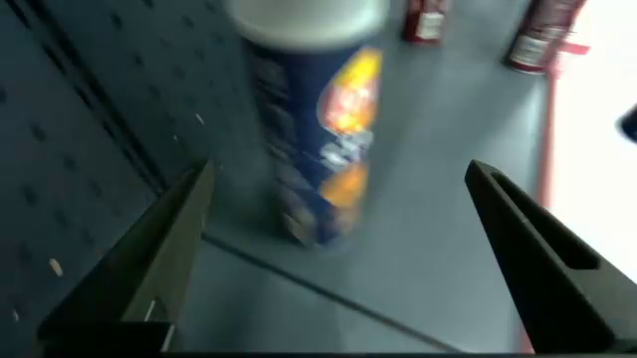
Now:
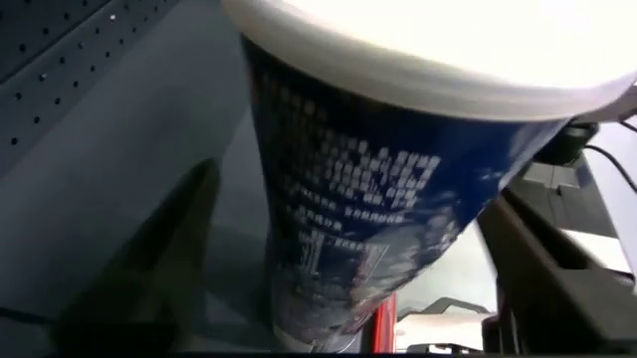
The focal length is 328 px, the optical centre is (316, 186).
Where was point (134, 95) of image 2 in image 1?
hidden
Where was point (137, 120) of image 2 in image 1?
hidden
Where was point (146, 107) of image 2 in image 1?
hidden
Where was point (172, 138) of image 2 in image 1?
hidden
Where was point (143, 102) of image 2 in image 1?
hidden
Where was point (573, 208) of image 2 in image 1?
out of view
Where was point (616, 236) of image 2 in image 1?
out of view
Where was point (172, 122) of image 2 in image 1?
hidden
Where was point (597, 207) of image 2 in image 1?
out of view
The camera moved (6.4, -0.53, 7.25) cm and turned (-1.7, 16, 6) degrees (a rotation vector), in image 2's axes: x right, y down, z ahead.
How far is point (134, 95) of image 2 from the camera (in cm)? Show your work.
Match in image 1: hidden, so can't triangulate
Estimated depth ≈ 32.5 cm
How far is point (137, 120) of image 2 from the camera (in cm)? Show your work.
Match in image 1: hidden, so can't triangulate
Estimated depth ≈ 30.6 cm
